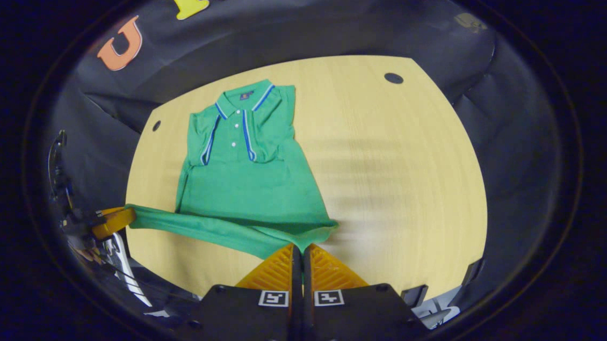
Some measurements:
Is the spot at pixel <365, 183> nearer the camera than the spot at pixel <261, 121>, or is it the reverse?
the spot at pixel <365, 183>
Who's closer to the camera, the spot at pixel <267, 100> or the spot at pixel <352, 281>?
the spot at pixel <352, 281>
Is the spot at pixel <247, 188> at less than 200 mm from the camera?
no
depth of the spot at pixel <192, 109>
Use millimeters.
approximately 468 mm
How far does the spot at pixel <320, 197> lie from the point of view of this shot (millimeters)?
approximately 295 mm
